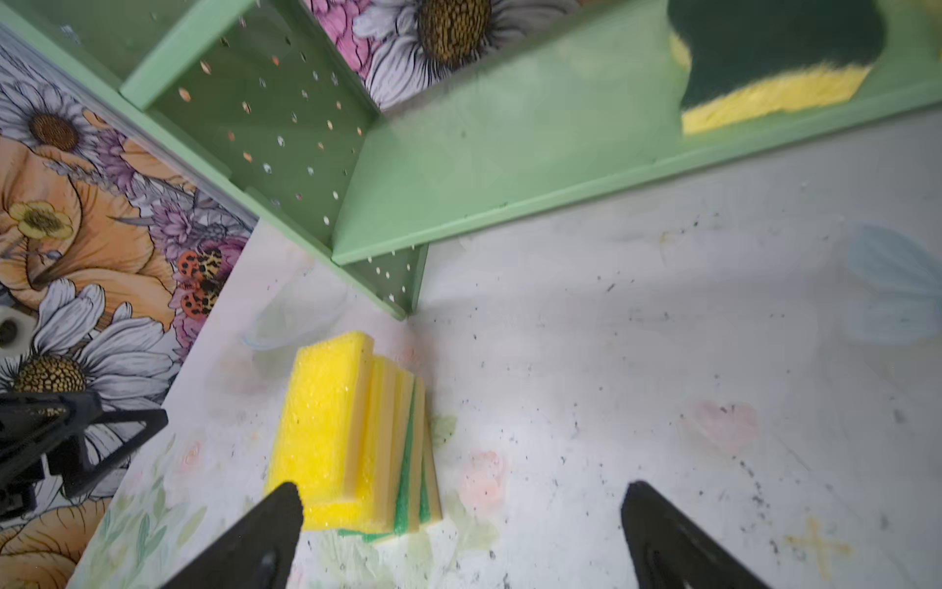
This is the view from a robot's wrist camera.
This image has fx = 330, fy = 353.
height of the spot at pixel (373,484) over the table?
It's 8.2 cm up.
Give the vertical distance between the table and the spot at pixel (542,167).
Its height is 12.8 cm.
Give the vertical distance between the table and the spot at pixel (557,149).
Its height is 12.8 cm.
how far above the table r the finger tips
The drop is 18.2 cm.
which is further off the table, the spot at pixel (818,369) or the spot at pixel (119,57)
The spot at pixel (119,57) is higher.
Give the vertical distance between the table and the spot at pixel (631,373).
It's 0.0 cm up.
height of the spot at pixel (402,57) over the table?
It's 11.8 cm up.
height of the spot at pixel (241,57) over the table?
Its height is 24.5 cm.
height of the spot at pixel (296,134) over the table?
Its height is 18.8 cm.
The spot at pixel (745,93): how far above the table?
It's 14.2 cm up.
